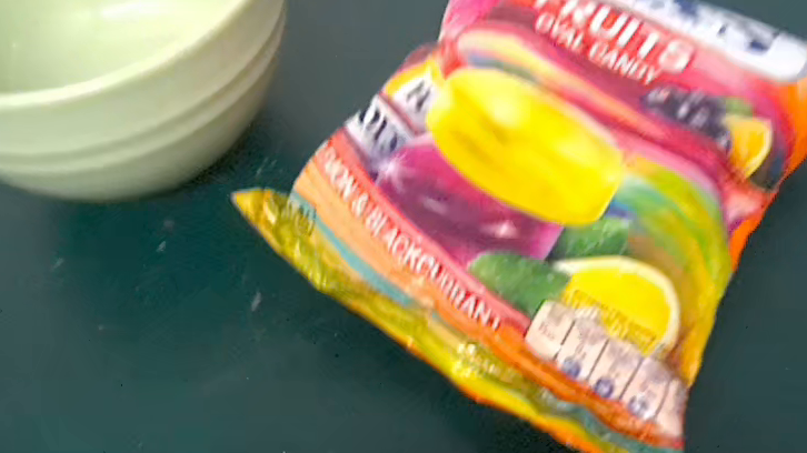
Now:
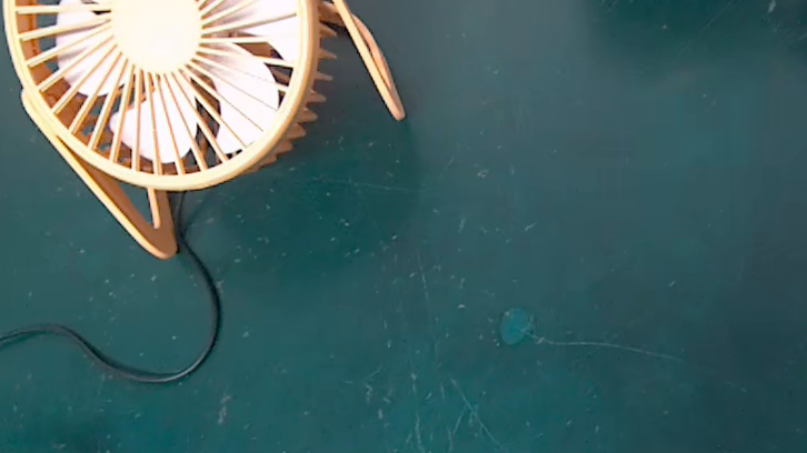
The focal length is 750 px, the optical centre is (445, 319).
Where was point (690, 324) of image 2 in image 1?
out of view
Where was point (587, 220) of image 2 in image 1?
out of view
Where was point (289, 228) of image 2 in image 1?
out of view
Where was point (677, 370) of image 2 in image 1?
out of view
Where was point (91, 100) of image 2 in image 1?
out of view
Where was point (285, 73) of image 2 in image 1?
out of view
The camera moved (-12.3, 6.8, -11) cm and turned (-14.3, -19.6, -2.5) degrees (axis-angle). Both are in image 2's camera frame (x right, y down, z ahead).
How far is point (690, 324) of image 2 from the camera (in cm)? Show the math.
Match in image 1: out of view, so can't triangulate
Depth ≈ 29.7 cm
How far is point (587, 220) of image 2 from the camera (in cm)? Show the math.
Match in image 1: out of view, so can't triangulate
Depth ≈ 32.7 cm
